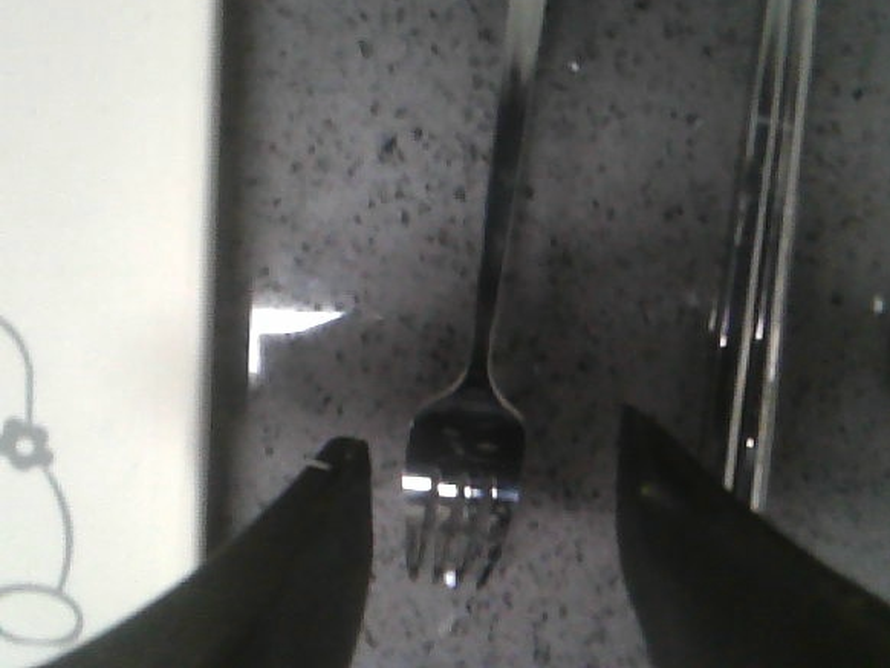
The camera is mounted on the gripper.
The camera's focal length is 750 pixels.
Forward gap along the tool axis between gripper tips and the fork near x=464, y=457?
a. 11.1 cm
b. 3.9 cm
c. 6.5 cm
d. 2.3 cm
b.

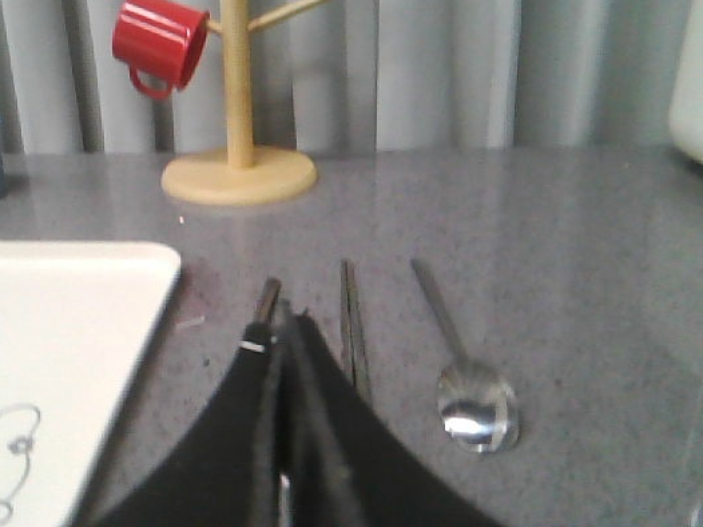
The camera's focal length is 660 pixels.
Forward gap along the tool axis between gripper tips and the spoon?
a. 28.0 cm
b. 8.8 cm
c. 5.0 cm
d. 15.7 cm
d.

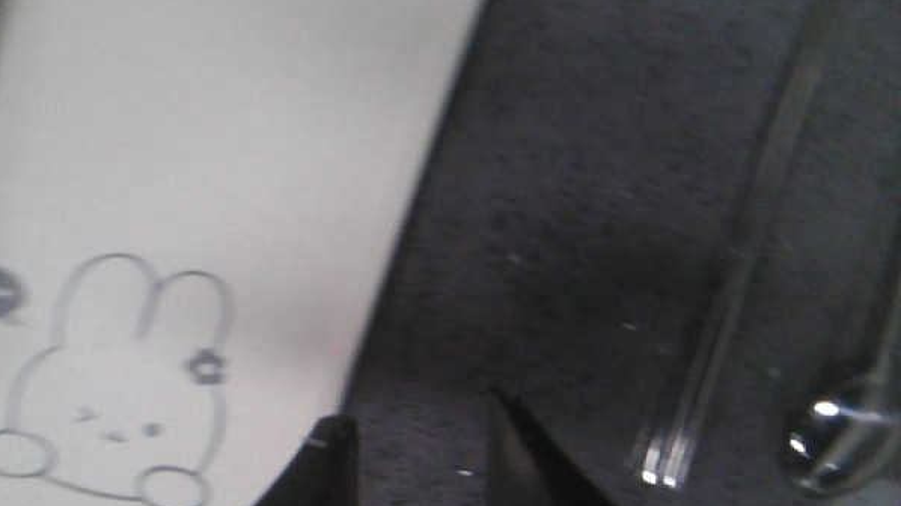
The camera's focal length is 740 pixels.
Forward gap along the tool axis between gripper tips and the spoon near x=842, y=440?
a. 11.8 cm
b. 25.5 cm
a.

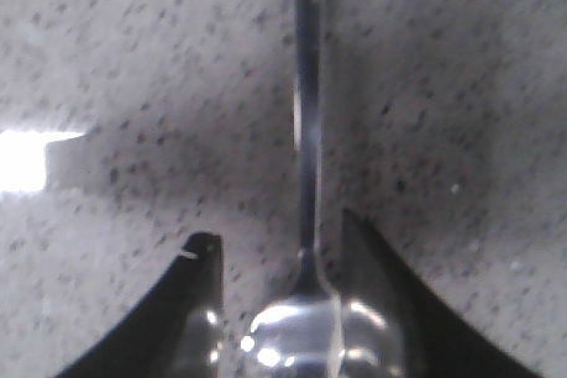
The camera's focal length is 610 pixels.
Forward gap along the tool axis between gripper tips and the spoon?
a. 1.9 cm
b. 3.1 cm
b.

